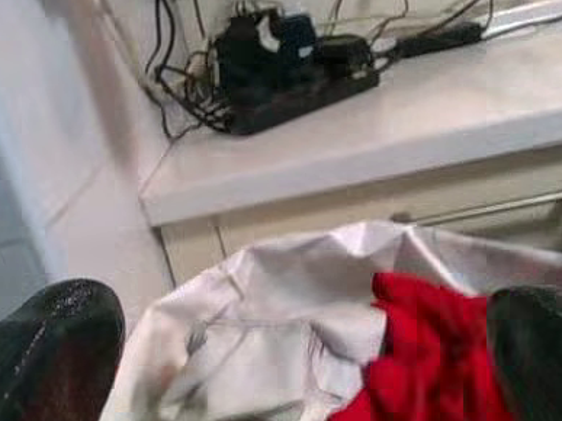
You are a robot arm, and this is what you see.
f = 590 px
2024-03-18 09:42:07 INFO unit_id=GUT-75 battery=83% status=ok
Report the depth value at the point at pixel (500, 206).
~58.9 centimeters
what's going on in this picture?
a gripper's dark fingers are over a crumpled whitish sheet or bag and some red fabric, with a light ledge behind holding a tangle of black plugs and cables.
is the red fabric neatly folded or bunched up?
it's bunched up.
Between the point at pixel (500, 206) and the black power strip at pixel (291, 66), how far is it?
~35.3 centimeters
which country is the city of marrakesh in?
marrakesh is in morocco.
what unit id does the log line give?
GUT-75
